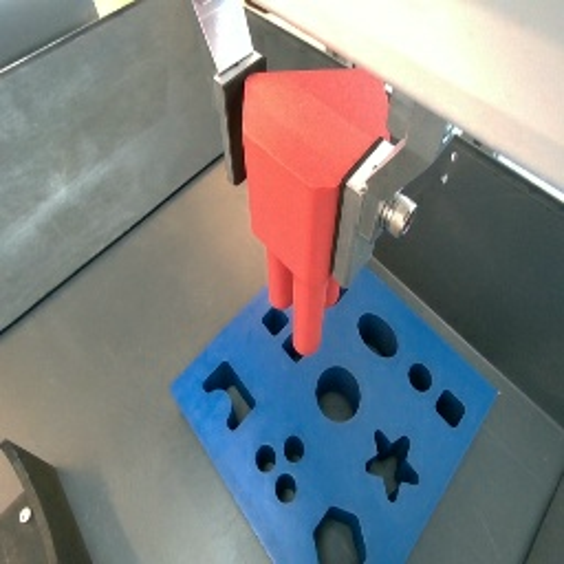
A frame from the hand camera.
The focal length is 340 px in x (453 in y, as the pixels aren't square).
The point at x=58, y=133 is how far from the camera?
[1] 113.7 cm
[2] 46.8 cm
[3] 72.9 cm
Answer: [2] 46.8 cm
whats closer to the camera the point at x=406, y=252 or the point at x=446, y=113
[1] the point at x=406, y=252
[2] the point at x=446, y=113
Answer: [2] the point at x=446, y=113
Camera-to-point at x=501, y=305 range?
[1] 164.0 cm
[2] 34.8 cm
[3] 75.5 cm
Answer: [2] 34.8 cm
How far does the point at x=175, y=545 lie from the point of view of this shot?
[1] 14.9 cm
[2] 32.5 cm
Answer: [2] 32.5 cm
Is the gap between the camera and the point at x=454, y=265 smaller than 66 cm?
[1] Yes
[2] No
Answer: [1] Yes
